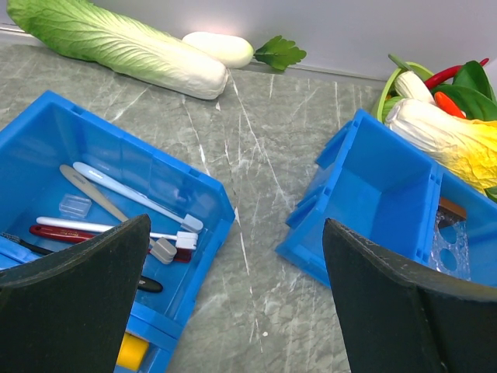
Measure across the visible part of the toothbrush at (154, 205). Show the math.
Real size ≈ 18.2 cm
Endpoints: (73, 165), (201, 228)
Apparent size = √((201 − 73)² + (228 − 165)²) = 143 px
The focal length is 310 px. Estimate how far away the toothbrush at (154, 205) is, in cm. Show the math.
Depth = focal length × real size / apparent size = 310 × 18.2 / 143 = 39.5 cm
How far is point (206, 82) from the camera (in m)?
0.465
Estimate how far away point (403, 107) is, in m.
0.462
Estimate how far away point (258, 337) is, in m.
0.383
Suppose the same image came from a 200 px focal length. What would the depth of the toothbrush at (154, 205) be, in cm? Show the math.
Depth = focal length × real size / apparent size = 200 × 18.2 / 143 = 25.5 cm
